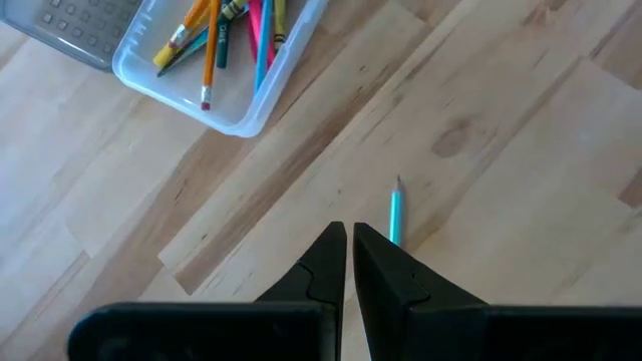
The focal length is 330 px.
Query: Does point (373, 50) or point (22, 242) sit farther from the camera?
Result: Point (22, 242).
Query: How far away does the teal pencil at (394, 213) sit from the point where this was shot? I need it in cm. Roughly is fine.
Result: 23cm.
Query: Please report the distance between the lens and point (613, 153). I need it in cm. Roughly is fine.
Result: 21cm.
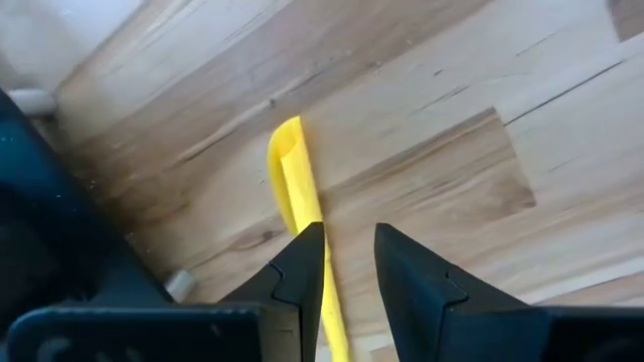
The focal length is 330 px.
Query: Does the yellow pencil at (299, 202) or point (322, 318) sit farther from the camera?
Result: Point (322, 318).
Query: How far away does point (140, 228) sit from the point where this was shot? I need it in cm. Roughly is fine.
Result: 16cm.
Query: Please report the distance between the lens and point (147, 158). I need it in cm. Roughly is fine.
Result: 15cm.
